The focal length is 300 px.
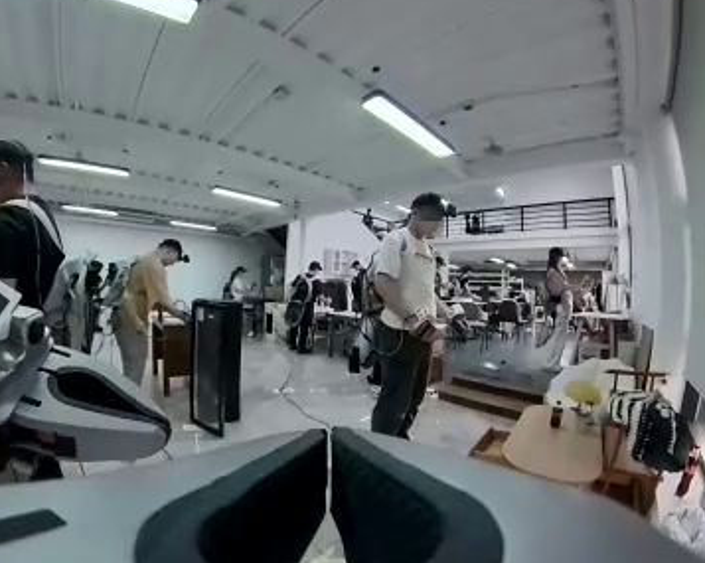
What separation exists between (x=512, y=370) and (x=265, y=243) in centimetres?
450.5

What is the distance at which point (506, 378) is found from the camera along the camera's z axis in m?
3.271

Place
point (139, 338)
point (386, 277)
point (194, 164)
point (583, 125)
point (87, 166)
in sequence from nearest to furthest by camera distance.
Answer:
1. point (386, 277)
2. point (139, 338)
3. point (583, 125)
4. point (87, 166)
5. point (194, 164)

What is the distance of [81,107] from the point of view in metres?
2.110

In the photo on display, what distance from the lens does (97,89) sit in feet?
6.229

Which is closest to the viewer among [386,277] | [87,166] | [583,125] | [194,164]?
[386,277]

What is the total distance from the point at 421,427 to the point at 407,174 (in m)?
3.354

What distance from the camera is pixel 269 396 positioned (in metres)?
3.040

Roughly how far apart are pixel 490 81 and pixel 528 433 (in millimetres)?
2541

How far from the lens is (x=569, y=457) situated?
117.5 centimetres

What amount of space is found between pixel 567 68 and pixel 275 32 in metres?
2.133

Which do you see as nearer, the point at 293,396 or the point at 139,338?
the point at 139,338

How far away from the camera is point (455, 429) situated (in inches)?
97.33

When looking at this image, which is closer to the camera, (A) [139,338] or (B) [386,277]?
(B) [386,277]

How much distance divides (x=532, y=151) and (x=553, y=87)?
119.8 centimetres

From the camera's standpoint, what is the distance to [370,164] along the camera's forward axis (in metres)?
3.925

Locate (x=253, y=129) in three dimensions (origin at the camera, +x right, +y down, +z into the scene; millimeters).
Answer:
(-1079, -1699, 2984)

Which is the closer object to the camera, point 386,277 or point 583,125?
point 386,277

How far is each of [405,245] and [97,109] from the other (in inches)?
132.64

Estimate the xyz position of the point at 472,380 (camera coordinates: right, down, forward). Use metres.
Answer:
(1.427, 1.157, 3.301)

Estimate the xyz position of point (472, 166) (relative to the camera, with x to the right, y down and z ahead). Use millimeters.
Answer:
(1565, -1474, 3591)

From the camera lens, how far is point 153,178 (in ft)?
13.593

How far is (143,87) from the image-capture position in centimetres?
202.7
